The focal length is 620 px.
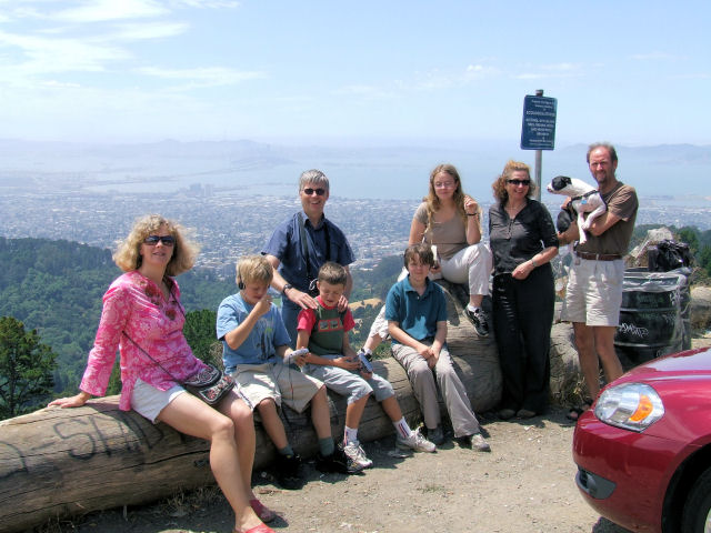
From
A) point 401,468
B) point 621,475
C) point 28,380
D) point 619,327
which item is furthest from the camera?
point 28,380

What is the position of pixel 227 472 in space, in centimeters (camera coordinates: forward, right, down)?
(332, -69, 111)

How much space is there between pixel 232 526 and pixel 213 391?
0.76 meters

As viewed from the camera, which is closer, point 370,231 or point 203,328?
point 203,328

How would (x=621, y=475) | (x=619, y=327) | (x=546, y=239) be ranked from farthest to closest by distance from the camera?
1. (x=619, y=327)
2. (x=546, y=239)
3. (x=621, y=475)

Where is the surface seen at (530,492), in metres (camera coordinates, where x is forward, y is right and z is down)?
(3.97, 1.13, 1.46)

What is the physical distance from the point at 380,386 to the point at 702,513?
2.40 m

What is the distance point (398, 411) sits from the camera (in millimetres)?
4660

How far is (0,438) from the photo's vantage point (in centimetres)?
330

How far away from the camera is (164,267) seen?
3.78 metres

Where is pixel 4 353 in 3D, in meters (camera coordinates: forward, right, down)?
(22.47, -12.76, 3.18)

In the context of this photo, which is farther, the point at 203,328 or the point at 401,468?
the point at 203,328

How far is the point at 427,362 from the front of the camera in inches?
194

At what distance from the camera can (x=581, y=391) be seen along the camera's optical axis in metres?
5.80

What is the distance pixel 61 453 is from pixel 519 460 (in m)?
3.08

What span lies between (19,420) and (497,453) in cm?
325

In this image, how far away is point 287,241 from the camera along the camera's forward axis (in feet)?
16.0

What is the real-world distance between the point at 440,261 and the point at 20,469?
359 cm

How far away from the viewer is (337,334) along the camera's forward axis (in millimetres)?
4598

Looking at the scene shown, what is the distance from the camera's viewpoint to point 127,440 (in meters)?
3.55

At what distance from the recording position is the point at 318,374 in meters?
4.46

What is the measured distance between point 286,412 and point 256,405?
38cm

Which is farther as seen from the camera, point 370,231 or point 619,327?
point 370,231
